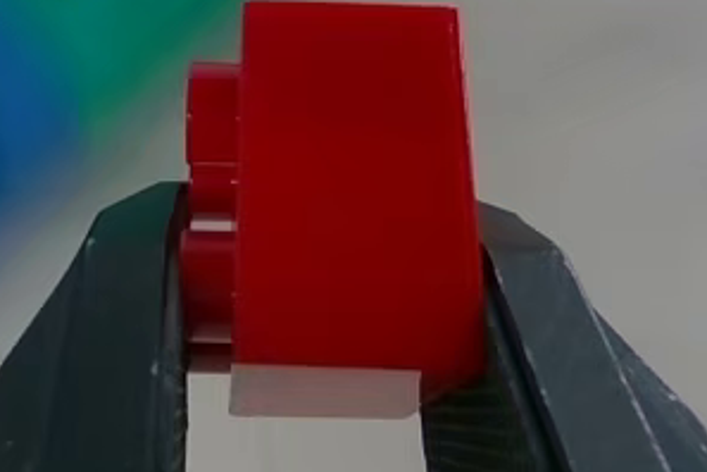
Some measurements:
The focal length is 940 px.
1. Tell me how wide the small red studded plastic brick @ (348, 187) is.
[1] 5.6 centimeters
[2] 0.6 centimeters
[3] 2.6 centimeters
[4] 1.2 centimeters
3
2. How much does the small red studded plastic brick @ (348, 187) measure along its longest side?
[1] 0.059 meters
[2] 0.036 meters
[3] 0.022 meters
2
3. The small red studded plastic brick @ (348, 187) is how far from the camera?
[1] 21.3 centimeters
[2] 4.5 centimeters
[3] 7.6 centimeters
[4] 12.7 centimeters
3
